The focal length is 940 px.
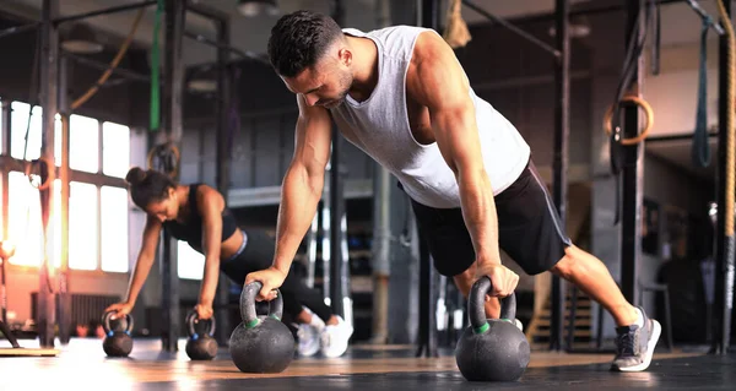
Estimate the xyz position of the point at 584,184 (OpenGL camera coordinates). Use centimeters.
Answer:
(285, 15, -1230)

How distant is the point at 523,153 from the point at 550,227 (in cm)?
21

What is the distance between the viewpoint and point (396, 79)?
208cm

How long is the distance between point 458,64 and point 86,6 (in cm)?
915

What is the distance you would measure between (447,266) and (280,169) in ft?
36.3

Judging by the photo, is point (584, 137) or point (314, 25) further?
point (584, 137)

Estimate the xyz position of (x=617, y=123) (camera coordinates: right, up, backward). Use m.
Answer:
(1.12, 0.32, -4.20)

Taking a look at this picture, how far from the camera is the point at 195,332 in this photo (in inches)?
151

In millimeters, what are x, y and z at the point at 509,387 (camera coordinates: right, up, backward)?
(268, -364, -1771)

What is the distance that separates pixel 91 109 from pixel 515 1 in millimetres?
5665

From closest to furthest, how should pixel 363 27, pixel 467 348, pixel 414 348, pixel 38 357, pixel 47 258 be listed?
pixel 467 348 < pixel 38 357 < pixel 47 258 < pixel 414 348 < pixel 363 27

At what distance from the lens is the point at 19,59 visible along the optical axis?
9875mm

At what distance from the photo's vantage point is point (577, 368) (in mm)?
2797

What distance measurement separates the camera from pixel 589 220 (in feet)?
43.3

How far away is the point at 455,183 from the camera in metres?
2.35

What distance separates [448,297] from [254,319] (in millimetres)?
5080

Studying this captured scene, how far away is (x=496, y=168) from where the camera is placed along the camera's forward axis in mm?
2375

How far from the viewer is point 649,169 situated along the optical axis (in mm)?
12523

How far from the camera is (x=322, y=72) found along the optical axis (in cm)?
195

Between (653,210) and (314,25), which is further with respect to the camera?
(653,210)

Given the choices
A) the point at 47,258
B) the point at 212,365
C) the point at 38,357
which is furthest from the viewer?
the point at 47,258

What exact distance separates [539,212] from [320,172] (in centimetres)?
59

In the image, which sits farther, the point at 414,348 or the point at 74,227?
the point at 74,227
